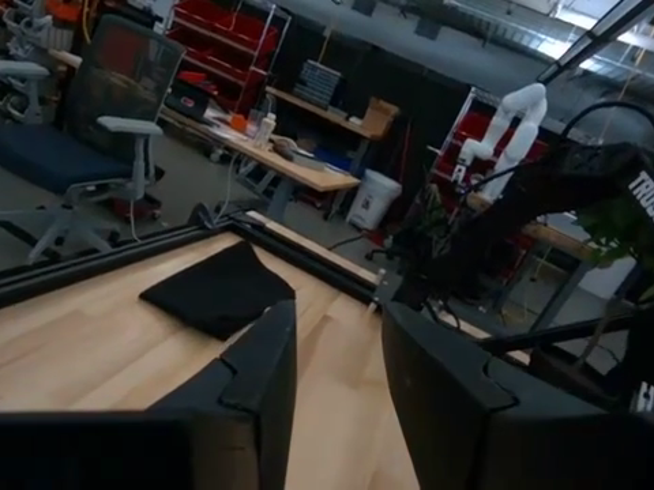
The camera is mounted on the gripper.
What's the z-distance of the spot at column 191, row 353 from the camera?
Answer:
47 cm
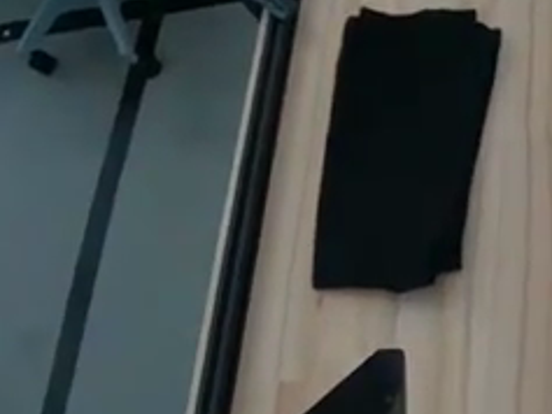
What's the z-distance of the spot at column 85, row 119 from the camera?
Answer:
228 cm
